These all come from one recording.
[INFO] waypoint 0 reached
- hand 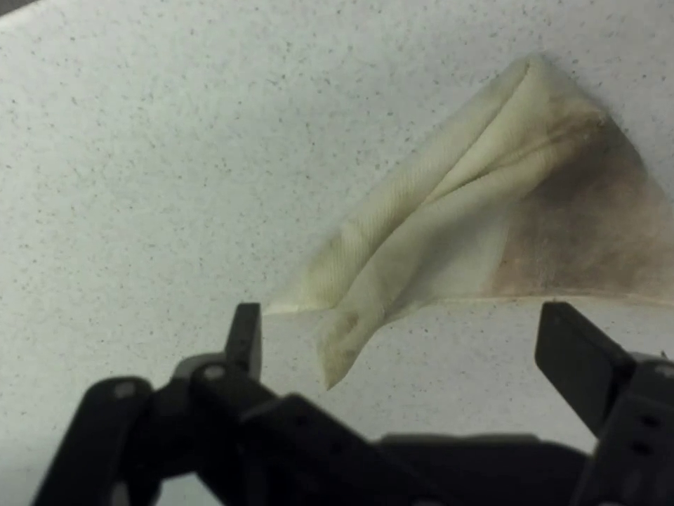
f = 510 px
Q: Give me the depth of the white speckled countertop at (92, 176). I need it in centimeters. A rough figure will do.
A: 27
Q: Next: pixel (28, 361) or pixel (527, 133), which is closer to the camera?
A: pixel (527, 133)
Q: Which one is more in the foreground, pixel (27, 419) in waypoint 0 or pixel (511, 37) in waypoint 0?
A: pixel (511, 37) in waypoint 0
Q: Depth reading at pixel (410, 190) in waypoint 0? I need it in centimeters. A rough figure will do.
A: 28
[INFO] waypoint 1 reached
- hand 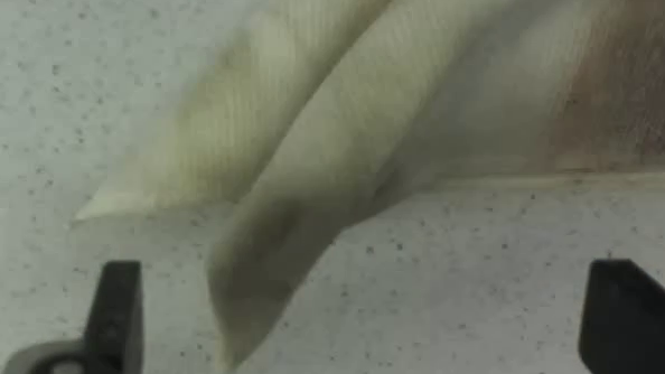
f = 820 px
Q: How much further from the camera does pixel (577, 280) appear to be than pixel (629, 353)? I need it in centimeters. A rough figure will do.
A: 15
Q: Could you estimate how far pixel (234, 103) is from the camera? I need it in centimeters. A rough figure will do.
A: 22
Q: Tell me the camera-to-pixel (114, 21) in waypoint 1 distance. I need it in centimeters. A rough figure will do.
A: 21
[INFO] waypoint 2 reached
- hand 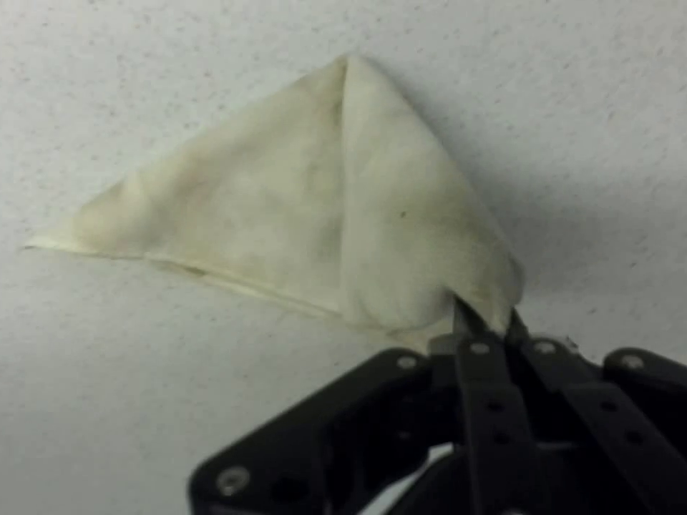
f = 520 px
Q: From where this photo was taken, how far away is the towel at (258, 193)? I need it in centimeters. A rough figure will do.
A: 29
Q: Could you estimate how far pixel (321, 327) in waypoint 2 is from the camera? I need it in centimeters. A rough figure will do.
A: 33
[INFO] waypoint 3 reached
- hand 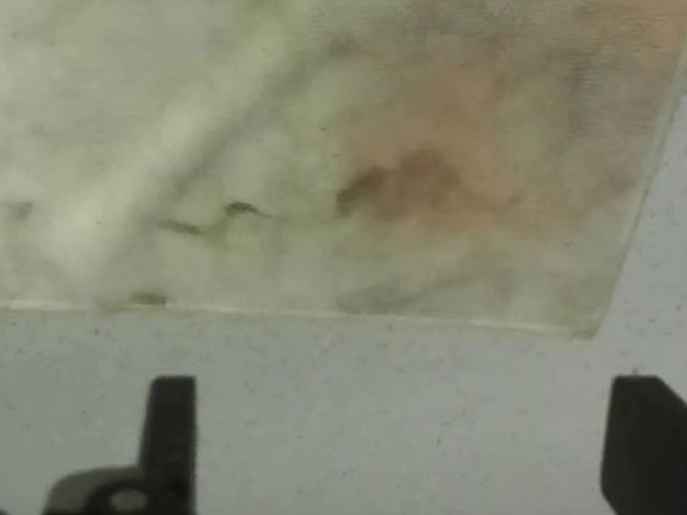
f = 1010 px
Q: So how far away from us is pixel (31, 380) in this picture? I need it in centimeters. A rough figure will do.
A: 49
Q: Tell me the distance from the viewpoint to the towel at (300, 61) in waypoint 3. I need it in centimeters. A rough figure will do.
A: 38
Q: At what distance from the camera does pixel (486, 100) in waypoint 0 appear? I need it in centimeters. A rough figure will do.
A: 26
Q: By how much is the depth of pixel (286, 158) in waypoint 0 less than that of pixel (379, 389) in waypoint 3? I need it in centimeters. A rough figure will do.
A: 22
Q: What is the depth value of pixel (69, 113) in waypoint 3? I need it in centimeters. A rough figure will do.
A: 39
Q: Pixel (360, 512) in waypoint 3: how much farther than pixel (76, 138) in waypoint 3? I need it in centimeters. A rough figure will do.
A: 15
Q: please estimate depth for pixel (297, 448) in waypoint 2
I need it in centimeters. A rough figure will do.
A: 9
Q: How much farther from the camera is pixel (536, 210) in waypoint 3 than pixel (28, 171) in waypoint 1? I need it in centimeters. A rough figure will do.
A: 20
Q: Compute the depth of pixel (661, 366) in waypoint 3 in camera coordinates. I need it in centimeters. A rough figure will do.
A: 48
